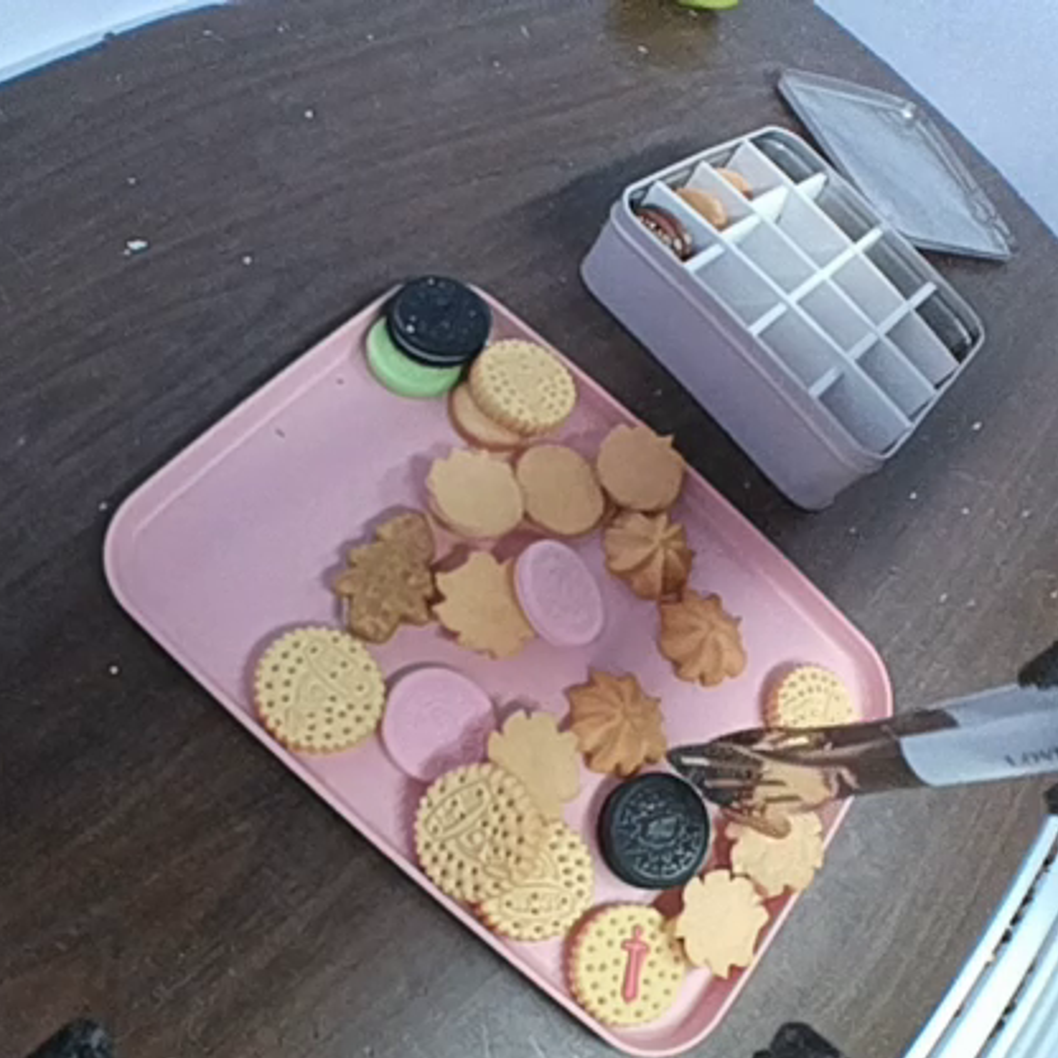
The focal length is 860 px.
Should the robot plan a wider path for the round golden cookie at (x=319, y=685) than for the white divided box at (x=810, y=329)?
A) yes
B) no
B) no
Would a negative result for the width of the round golden cookie minus the width of the white divided box at (x=810, y=329) indicate a calculation mistake?
A) no
B) yes
A) no
